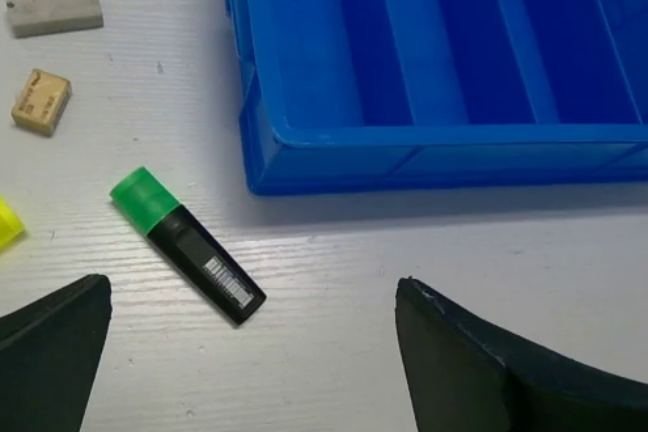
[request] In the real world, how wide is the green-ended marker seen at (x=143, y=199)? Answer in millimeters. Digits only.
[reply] 26
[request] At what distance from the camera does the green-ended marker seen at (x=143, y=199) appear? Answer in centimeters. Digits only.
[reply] 28.4
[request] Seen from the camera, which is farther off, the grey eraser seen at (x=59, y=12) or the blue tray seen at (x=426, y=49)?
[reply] blue tray
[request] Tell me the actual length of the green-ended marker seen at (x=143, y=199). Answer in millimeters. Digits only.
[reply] 103
